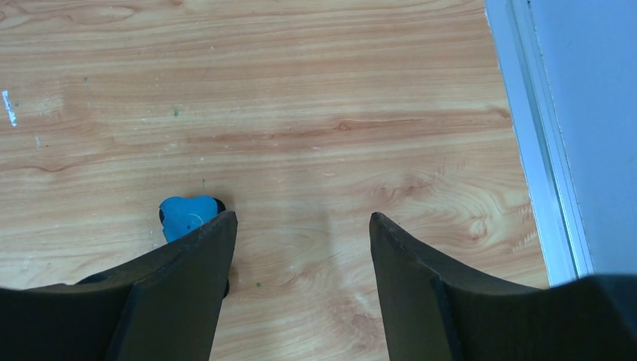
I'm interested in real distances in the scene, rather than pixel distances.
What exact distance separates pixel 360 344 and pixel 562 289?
0.213 metres

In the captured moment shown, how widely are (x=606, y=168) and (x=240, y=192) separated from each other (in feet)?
1.059

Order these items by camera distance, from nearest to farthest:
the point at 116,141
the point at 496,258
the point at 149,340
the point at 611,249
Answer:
1. the point at 149,340
2. the point at 116,141
3. the point at 496,258
4. the point at 611,249

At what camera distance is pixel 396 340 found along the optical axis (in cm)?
10.4

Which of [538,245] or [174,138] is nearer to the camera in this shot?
[174,138]

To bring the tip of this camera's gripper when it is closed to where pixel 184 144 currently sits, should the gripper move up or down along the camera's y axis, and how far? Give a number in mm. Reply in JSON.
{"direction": "up", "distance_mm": 44}

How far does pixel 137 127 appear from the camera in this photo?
227mm

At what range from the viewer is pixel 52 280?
8.08 inches

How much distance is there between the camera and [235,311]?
21.9 cm

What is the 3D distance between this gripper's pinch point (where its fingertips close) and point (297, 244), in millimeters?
87

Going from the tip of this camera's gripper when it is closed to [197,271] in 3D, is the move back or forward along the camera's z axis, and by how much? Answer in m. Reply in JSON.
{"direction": "back", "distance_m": 0.048}

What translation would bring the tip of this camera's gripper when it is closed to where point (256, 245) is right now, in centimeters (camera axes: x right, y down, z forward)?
(-3.6, 2.7, 7.8)

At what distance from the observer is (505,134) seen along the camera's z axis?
0.269 m

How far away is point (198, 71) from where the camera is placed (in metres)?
0.239

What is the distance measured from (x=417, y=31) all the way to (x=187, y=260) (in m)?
0.262

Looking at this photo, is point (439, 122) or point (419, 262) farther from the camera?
point (439, 122)

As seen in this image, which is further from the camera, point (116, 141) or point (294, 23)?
point (294, 23)

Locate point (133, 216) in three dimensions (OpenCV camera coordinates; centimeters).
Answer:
(-12.4, 2.6, 21.8)

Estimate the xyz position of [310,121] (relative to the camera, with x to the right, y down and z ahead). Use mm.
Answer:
(-4, -43, 246)

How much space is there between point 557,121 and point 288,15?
0.270 meters

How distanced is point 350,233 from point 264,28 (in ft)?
0.561

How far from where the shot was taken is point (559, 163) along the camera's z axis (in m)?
0.290

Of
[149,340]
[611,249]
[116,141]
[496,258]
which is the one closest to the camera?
[149,340]

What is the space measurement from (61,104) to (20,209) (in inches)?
2.92

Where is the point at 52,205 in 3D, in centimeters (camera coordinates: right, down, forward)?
(-17.4, 1.8, 21.2)

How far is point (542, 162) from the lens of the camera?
0.282 meters

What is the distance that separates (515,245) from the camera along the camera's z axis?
256 mm
